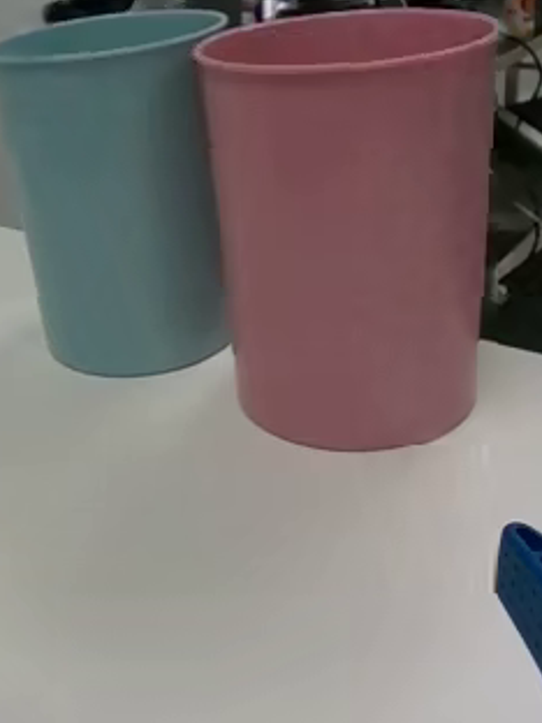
Query: In terms of distance from the camera, does pixel (286, 631) exceed pixel (5, 207)? Yes or no?
Result: no
Query: Check: pixel (214, 687) nearer than 0.8 m to camera? Yes or no?
Result: yes
Query: Compute the norm of the vector from pixel (311, 703) to pixel (286, 631).
Result: 0.041 m
Query: distance camera pixel (378, 351)
Result: 0.503 m
Query: Which is the far one, pixel (311, 703) or pixel (462, 200)?
Result: pixel (462, 200)
Query: Is distance camera to pixel (425, 596) smaller than 0.8 m? Yes or no?
Result: yes
